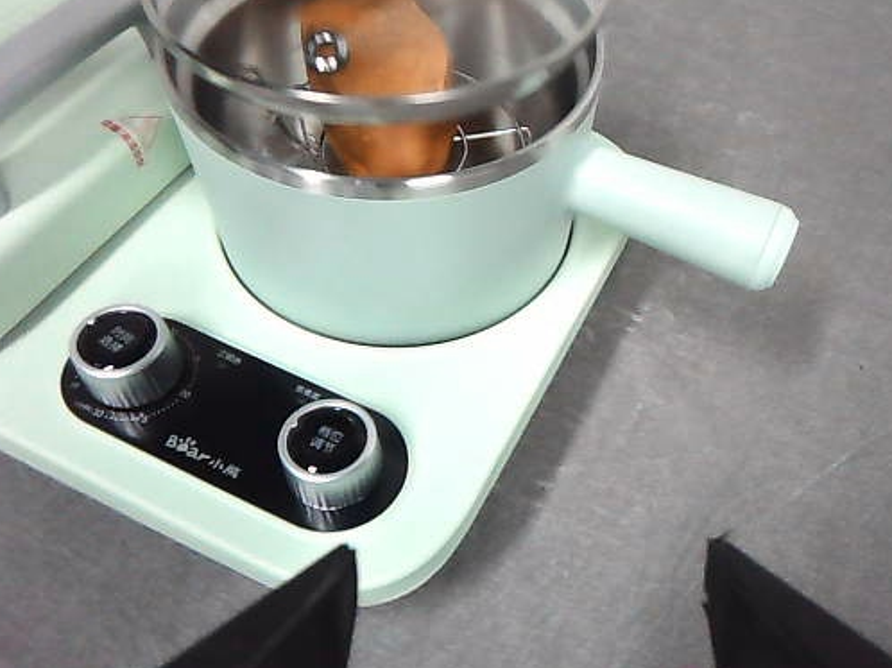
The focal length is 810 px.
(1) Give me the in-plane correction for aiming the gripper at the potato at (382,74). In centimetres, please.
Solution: left: 5.0, up: 6.8
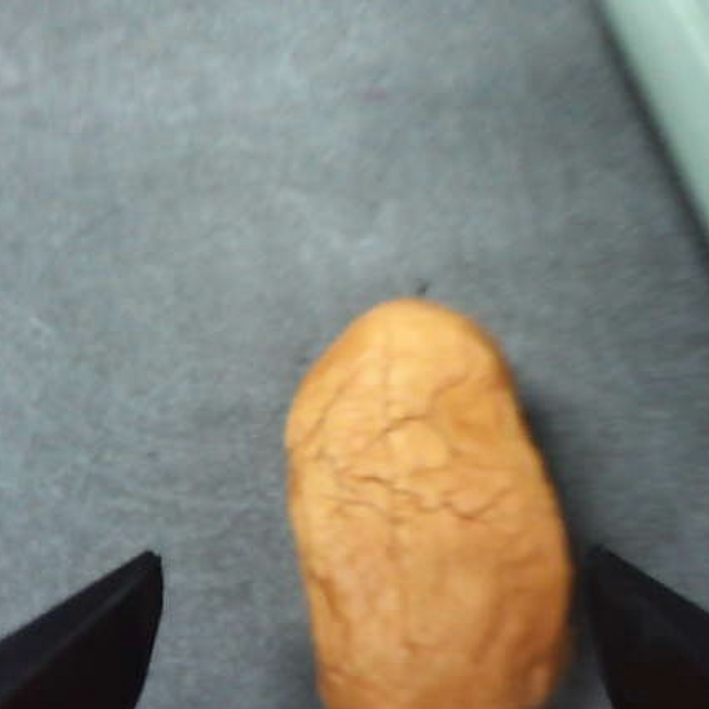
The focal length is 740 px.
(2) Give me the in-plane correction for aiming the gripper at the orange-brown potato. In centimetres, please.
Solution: right: 0.9, up: 0.5
